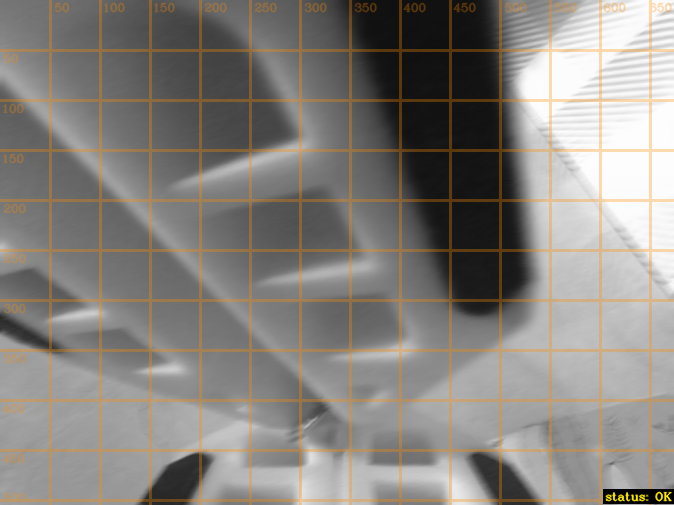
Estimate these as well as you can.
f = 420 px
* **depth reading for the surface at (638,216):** 19.7 in
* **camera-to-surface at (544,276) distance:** 15.1 in
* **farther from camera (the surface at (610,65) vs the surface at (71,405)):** The surface at (610,65)
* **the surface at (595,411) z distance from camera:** 8.0 in
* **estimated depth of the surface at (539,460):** 7.0 in
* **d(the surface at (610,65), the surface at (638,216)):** 7.6 in
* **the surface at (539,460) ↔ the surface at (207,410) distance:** 6.0 in
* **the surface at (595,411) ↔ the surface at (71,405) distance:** 9.7 in
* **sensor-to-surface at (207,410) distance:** 7.9 in
